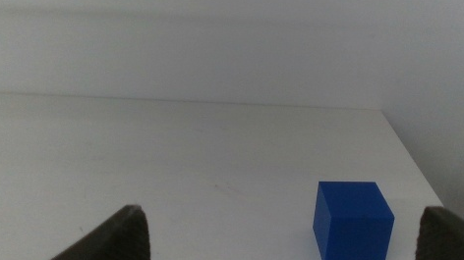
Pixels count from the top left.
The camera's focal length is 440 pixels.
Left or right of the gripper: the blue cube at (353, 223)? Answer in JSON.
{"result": "right"}
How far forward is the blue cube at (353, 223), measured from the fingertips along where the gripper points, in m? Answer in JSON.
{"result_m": 0.187}
